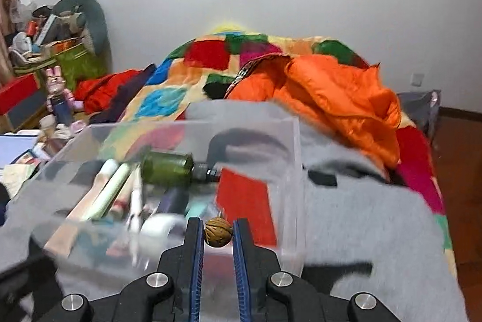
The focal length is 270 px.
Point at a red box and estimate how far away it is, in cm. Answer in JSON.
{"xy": [21, 88], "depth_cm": 103.3}
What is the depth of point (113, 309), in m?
0.07
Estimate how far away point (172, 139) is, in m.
0.31
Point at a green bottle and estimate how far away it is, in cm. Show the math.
Pixel: (161, 168)
Endpoints: (140, 166), (218, 174)
Span in the image = √((218 - 140)² + (174 - 166)²) = 78 px
Physical span ≈ 8.4 cm
Depth = focal length × physical span / span in the image = 270 × 8.4 / 78 = 29.1 cm
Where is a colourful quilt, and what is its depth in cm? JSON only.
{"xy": [178, 80], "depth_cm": 80.3}
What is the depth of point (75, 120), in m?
1.17
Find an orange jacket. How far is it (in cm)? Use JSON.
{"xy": [345, 100], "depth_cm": 45.6}
